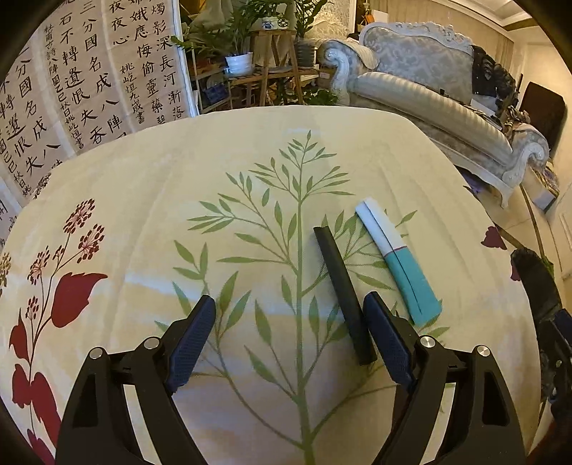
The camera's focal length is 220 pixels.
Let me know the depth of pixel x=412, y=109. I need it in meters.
1.112 meters
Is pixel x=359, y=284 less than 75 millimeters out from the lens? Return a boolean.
False
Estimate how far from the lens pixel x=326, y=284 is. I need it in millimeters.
125 millimeters
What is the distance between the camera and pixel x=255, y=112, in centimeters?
27.2 centimeters
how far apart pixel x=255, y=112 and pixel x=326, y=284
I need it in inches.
10.4 inches
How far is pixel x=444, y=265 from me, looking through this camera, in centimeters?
12.9 centimeters
